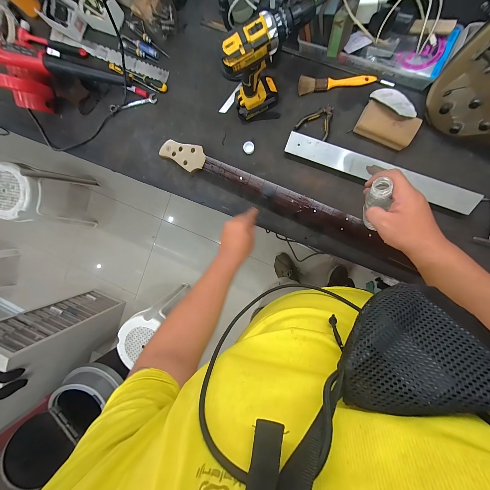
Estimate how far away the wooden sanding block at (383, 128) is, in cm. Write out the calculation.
Opposite edges: (360, 114), (414, 137)
Actual span across the line of sight ≈ 14.5 cm
Span in the image = √((414 - 360)² + (137 - 114)²) = 59 px
Focal length ≈ 210 px
Depth = focal length × actual span / span in the image = 210 × 14.5 / 59 = 51.6 cm
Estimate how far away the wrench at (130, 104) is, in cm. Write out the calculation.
Opposite edges: (109, 108), (157, 98)
Actual span across the line of sight ≈ 15.2 cm
Span in the image = √((157 - 109)² + (108 - 98)²) = 49 px
Depth = focal length × actual span / span in the image = 210 × 15.2 / 49 = 65.1 cm
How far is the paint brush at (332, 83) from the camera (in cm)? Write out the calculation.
Opposite edges: (298, 81), (377, 80)
Actual span across the line of sight ≈ 20.8 cm
Span in the image = √((377 - 298)² + (81 - 80)²) = 79 px
Depth = focal length × actual span / span in the image = 210 × 20.8 / 79 = 55.3 cm
